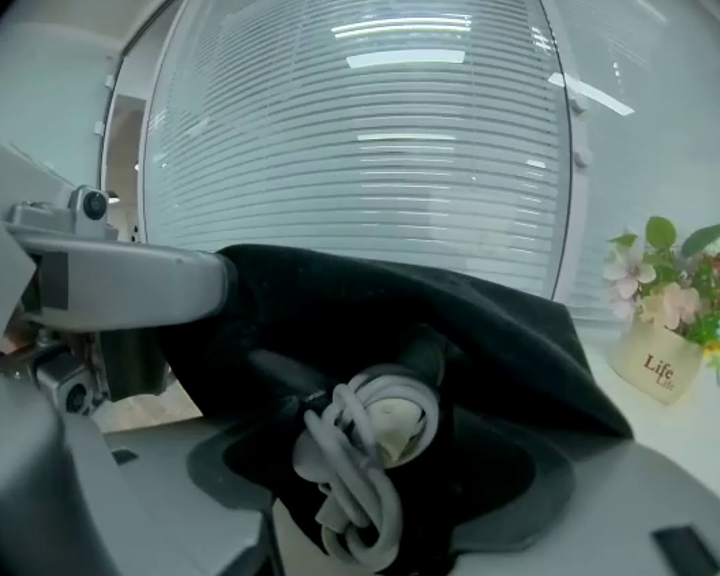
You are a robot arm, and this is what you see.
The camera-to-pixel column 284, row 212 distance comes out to 0.38 m.
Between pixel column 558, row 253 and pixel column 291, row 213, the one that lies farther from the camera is pixel column 291, row 213.
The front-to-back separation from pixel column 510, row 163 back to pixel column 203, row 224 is 0.19 m.
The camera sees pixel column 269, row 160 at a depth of 0.36 m.
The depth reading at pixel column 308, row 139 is 0.33 m.
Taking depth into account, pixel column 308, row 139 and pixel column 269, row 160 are 0.09 m apart.
